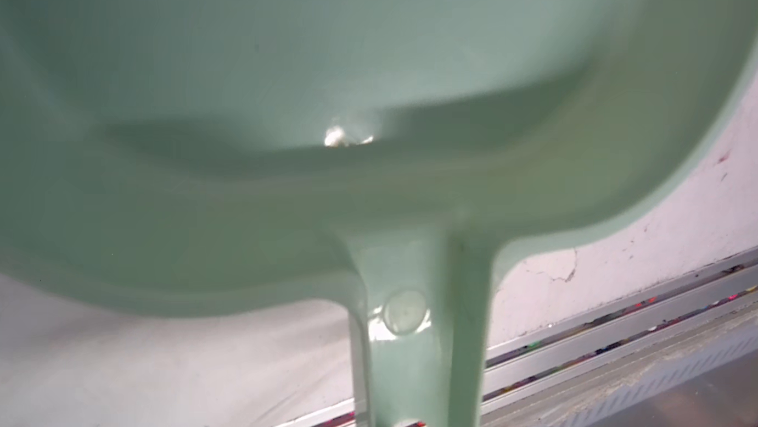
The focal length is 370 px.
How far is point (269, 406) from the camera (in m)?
0.137
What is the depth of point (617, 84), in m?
0.082
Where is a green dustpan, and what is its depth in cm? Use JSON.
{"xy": [190, 123], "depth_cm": 7.2}
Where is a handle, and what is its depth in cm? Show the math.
Position in the image: (420, 322)
Endpoints: (355, 396), (481, 389)
Apparent size = √((481 - 355)² + (396 - 389)²) = 126 px
Actual size ≈ 2.8 cm
Depth = focal length × actual size / apparent size = 370 × 2.8 / 126 = 8.2 cm
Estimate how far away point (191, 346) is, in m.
0.110
